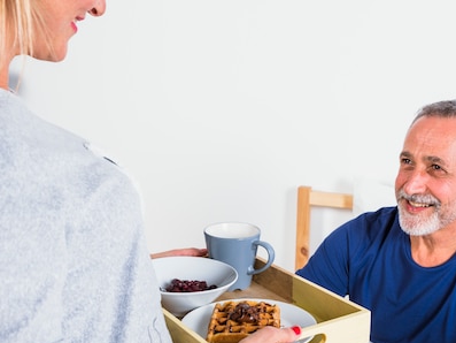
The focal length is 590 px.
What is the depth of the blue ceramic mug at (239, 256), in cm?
115.6
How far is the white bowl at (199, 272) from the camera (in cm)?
114.6
